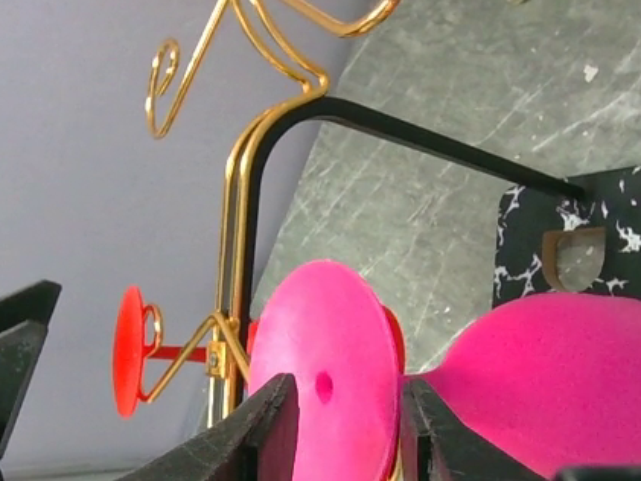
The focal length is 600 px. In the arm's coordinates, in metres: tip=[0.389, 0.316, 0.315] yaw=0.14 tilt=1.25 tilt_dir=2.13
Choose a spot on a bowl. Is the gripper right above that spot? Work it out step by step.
Bowl: at (574, 385)
Where the gripper would land: (575, 389)
Gap right in the picture ≈ -0.001 m
Gap up in the picture ≈ 0.002 m
Picture right, in the arm's axes = (cos(yaw), sin(yaw)) = (cos(0.14), sin(0.14)) = (0.990, 0.140)
Picture up, in the arm's axes = (-sin(yaw), cos(yaw)) = (-0.140, 0.990)
Move = gap right × picture right + gap up × picture up = -0.001 × (0.990, 0.140) + 0.002 × (-0.140, 0.990) = (-0.001, 0.002) m
Goal = tip + move = (0.389, 0.316) + (-0.001, 0.002) = (0.388, 0.318) m
Length of the move = √((-0.001)² + 0.002²) = 0.002 m
Lined up (within 0.02 m)? 0.002 < 0.02, so yes
